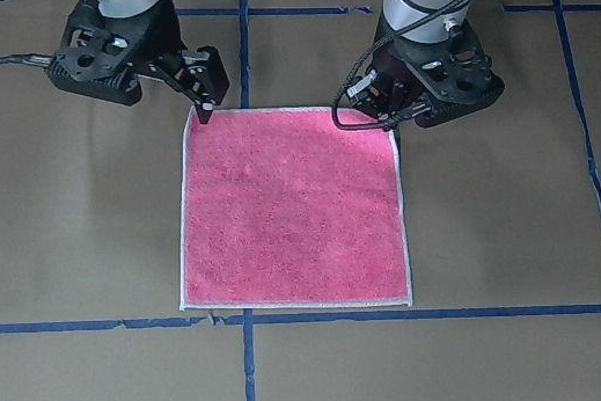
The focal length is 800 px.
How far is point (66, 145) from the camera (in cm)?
91.3
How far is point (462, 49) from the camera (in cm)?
71.7
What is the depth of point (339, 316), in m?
0.84
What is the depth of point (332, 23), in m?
1.00
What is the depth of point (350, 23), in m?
1.00
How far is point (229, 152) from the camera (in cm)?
92.2
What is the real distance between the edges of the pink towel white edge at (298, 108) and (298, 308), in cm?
23.6
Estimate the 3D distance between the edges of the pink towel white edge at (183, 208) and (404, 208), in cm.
24.6
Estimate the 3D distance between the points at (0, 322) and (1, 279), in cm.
5.0
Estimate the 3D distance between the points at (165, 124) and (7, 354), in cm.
30.5
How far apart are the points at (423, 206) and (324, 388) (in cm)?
23.3
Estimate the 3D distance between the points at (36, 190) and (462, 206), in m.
0.47
